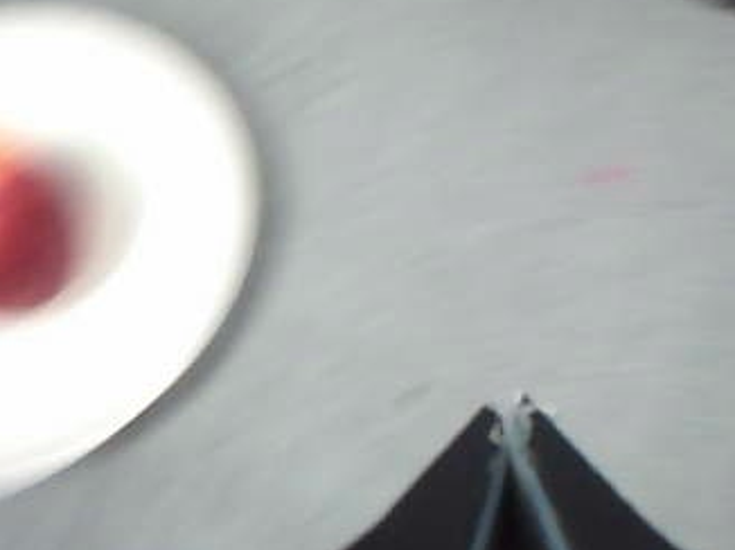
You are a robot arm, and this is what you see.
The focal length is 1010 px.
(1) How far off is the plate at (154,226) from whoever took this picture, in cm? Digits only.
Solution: 44.5
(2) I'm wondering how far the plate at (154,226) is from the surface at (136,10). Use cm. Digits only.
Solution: 11.6
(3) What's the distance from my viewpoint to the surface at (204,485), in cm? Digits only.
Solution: 41.3
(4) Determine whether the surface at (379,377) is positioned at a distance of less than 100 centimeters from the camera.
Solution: yes
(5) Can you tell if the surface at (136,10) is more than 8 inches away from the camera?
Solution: yes
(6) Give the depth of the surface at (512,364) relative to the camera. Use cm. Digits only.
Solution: 42.2
